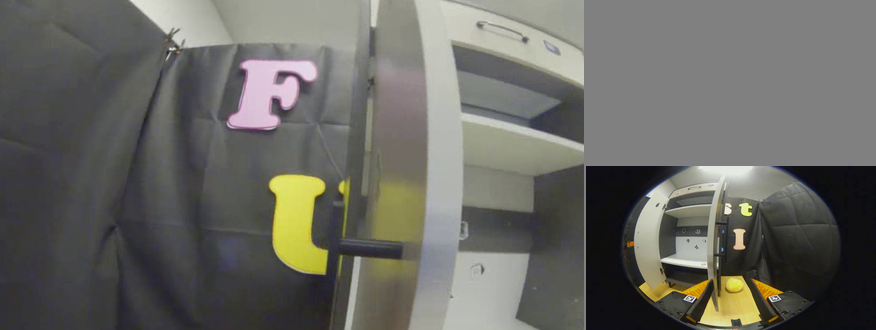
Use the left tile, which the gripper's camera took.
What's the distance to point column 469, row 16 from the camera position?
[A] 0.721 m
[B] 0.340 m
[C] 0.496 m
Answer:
[B] 0.340 m
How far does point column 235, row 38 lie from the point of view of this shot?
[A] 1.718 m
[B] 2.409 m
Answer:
[B] 2.409 m
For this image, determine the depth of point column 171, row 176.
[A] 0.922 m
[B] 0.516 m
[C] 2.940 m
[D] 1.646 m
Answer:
[A] 0.922 m
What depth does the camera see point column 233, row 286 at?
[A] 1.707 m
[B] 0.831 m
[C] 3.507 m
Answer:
[B] 0.831 m
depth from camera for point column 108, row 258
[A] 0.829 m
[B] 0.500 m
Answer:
[A] 0.829 m
